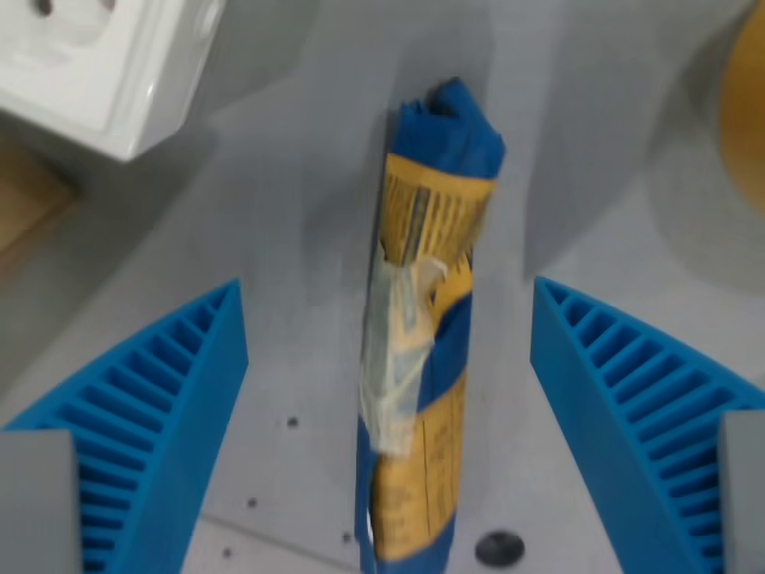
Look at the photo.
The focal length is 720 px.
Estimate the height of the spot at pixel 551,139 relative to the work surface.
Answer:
0 centimetres
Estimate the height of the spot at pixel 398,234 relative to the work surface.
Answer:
3 centimetres
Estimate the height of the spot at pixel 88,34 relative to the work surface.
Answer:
4 centimetres
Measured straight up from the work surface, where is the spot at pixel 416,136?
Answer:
3 centimetres
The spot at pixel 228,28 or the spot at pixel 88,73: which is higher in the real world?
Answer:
the spot at pixel 88,73
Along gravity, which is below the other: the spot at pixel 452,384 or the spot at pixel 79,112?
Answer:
the spot at pixel 452,384
